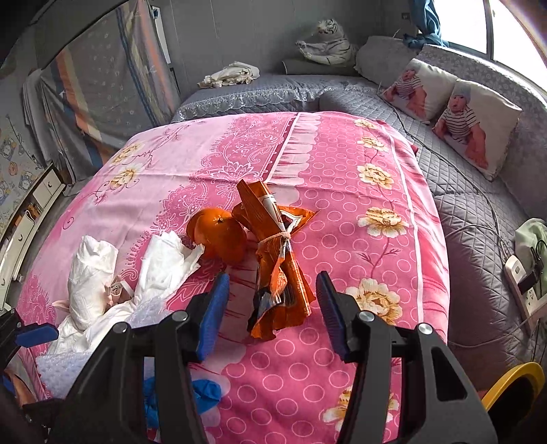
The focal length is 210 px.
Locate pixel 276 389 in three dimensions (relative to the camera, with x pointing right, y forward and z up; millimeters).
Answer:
(2, 112, -117)

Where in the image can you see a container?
[513, 379]

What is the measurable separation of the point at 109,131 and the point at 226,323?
2.29m

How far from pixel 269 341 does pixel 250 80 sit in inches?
69.74

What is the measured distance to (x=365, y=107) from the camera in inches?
32.13

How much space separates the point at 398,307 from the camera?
138mm

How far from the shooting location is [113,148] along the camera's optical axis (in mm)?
1608

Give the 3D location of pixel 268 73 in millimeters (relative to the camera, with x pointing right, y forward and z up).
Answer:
(-41, 1641, 1409)

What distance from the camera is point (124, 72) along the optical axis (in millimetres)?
1112

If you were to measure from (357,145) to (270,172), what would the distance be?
0.478 feet

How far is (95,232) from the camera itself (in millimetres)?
253

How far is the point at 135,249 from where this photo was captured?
0.22 metres

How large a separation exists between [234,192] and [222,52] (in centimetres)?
214.7

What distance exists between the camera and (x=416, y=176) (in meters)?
0.27

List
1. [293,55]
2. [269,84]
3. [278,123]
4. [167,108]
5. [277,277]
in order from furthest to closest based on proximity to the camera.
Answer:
[293,55] → [167,108] → [269,84] → [278,123] → [277,277]

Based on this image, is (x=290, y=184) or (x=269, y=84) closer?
(x=290, y=184)

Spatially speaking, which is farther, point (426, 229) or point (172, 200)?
point (172, 200)

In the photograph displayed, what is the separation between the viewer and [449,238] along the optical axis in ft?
1.14
